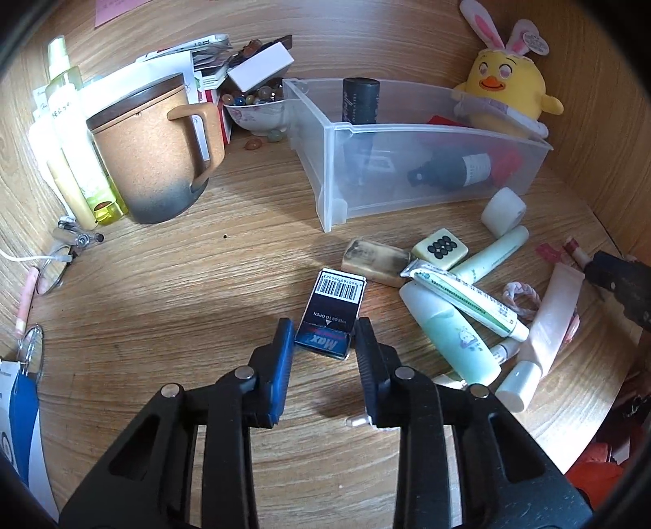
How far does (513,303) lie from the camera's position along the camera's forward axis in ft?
0.418

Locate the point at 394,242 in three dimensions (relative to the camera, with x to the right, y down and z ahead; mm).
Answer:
(48, -14, 170)

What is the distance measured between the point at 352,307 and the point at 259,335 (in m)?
0.052

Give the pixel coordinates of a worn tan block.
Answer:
(376, 256)

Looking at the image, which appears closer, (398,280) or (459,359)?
(459,359)

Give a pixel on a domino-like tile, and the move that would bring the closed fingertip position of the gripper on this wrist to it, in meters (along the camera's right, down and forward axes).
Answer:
(440, 249), offset (0.071, -0.043, 0.014)

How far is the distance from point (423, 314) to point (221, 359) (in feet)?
0.354

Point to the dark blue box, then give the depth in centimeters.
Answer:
(334,313), 12.0 centimeters

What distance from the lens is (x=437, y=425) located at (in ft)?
0.165

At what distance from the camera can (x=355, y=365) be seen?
118mm

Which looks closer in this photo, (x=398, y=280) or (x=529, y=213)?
(x=398, y=280)

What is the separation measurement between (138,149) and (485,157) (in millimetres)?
263

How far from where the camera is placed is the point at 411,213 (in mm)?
190

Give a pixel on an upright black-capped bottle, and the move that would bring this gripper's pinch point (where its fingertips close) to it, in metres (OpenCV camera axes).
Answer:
(360, 102), offset (0.024, -0.144, 0.013)

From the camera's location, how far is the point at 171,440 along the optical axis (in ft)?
0.141

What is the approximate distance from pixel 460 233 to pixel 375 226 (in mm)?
71

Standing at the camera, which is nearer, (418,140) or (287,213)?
(418,140)

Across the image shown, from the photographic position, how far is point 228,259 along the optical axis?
0.526ft

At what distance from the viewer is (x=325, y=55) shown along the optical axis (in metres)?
0.271

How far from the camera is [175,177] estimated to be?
0.527ft

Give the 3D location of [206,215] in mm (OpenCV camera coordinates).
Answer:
(-99, -39, 189)
